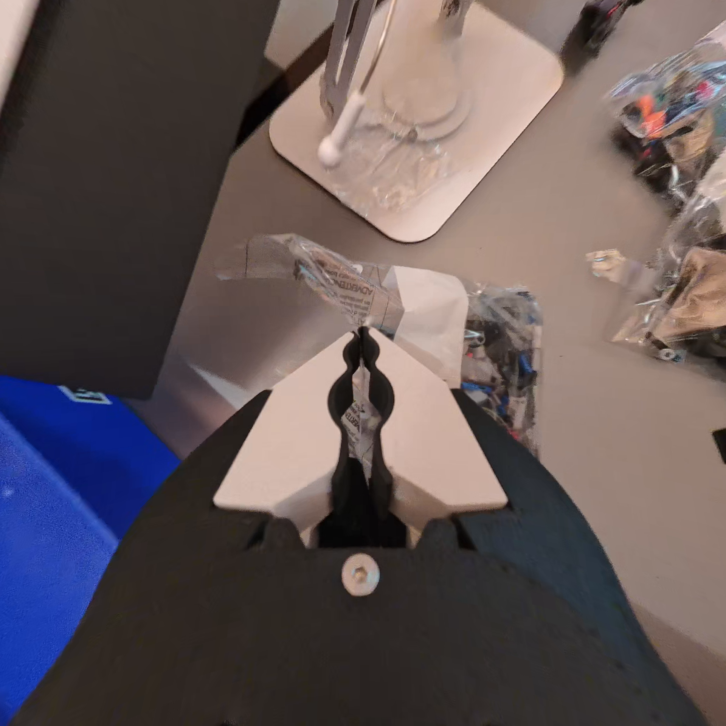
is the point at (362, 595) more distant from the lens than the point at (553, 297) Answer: no
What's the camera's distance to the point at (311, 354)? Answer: around 22.7 centimeters
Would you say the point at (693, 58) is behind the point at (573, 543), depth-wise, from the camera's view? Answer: yes
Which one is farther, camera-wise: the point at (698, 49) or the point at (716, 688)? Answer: the point at (698, 49)
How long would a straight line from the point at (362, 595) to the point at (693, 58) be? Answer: around 43.5 centimeters
